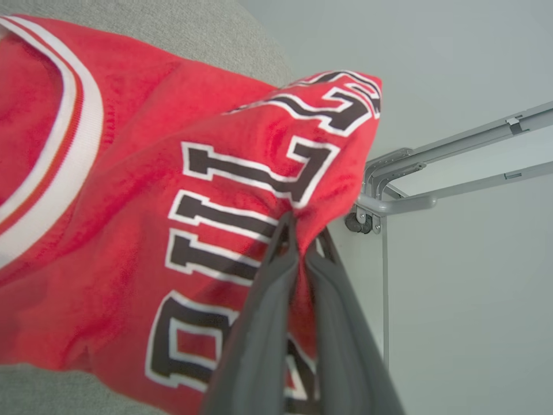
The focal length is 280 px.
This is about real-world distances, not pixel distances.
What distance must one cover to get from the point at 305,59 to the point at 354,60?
0.360 ft

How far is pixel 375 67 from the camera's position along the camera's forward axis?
0.60 metres

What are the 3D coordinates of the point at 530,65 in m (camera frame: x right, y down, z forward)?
(0.520, -0.293, 0.511)

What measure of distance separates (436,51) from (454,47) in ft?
0.11

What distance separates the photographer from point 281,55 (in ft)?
1.00

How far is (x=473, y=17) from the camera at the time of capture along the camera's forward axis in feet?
1.52

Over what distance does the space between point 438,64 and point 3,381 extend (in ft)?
2.43

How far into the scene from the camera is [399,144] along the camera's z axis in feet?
2.73

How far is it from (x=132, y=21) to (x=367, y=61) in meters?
0.54

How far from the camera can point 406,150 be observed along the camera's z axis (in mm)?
811

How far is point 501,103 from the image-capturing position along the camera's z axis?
1.908 feet

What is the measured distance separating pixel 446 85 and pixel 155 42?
641mm

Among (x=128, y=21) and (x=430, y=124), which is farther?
(x=430, y=124)

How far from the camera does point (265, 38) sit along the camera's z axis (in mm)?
286

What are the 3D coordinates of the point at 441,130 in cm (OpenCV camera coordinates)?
(45.1, -21.2, 72.5)

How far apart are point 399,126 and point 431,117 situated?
8.5 centimetres

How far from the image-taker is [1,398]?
4.94 inches

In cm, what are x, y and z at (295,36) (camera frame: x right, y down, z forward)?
(3.9, -35.6, 57.6)

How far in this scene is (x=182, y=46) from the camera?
20.8 cm
